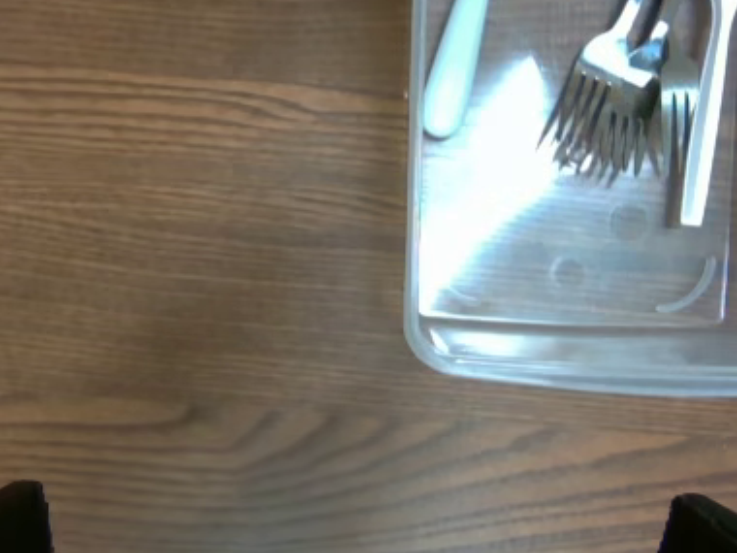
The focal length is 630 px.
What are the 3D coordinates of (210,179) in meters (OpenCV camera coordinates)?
(-0.078, -0.047, 0.310)

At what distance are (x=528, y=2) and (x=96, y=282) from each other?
10.00 inches

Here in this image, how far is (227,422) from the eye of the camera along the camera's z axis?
1.017 ft

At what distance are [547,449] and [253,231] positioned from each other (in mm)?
183

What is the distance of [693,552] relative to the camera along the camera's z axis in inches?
3.42

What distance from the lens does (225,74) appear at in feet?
1.016

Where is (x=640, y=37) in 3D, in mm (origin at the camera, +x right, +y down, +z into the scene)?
(134, -117, 313)

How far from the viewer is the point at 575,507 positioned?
1.040 feet

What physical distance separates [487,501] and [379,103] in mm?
206

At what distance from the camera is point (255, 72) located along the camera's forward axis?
310 millimetres

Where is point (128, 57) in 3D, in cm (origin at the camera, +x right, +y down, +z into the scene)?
(-11.7, -10.7, 30.8)

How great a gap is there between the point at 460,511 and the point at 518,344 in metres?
0.089

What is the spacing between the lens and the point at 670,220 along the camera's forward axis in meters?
0.318

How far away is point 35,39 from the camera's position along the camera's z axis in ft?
1.005

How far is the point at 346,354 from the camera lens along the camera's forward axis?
312mm

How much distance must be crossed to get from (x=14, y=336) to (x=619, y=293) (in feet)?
0.989

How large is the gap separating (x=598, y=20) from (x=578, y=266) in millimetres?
123

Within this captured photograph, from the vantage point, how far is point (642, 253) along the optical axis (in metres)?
0.318
